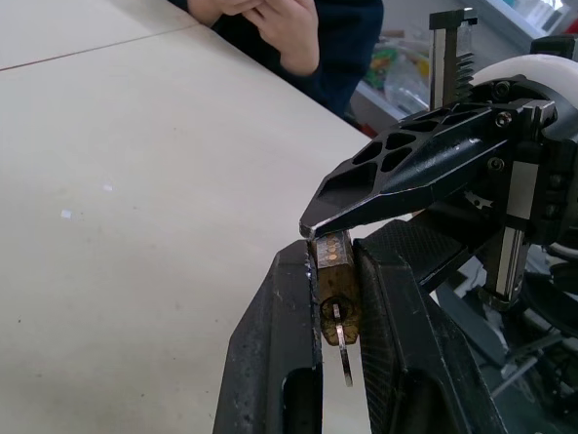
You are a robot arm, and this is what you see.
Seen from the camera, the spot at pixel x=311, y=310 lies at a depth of 0.07m.
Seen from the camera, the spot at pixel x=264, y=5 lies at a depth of 0.51m.
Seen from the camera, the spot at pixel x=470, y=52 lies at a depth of 0.12m.
